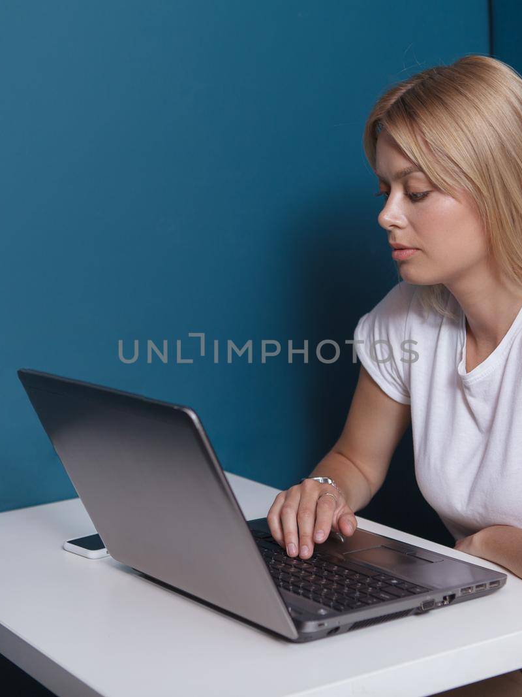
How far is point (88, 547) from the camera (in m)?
1.185
